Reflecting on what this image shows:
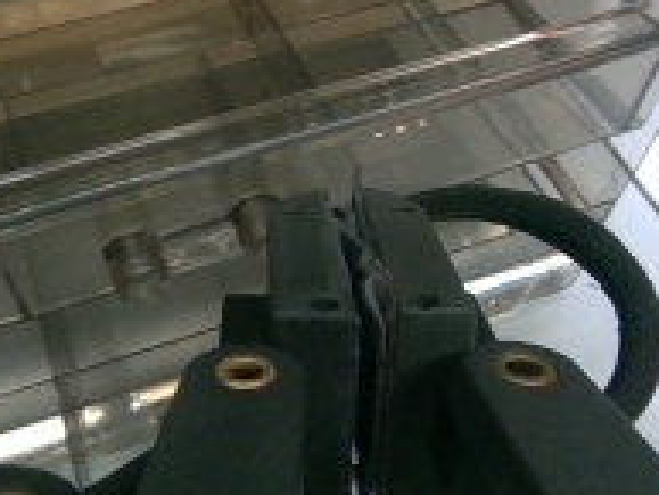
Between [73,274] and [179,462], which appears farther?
[73,274]

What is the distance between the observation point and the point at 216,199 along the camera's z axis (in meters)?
0.141

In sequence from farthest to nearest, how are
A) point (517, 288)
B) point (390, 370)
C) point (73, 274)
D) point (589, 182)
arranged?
point (517, 288)
point (589, 182)
point (73, 274)
point (390, 370)

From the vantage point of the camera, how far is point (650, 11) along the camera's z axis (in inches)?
6.47

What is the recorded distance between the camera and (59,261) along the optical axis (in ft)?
0.448

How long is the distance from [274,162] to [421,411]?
0.228 ft

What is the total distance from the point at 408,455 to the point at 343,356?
0.047ft

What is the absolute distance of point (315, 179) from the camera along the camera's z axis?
14.9 centimetres

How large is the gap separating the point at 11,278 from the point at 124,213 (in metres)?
0.025

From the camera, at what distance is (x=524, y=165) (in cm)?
18.0

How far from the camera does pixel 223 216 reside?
0.473 ft

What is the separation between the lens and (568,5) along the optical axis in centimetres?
18.7

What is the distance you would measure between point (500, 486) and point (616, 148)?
14.1cm

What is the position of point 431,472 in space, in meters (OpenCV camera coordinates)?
(0.011, 0.025, 0.085)

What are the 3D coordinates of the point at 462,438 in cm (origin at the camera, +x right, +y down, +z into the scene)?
(1.3, 1.9, 7.6)

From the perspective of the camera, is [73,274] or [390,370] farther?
[73,274]

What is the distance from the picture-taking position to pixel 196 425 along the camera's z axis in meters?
0.066
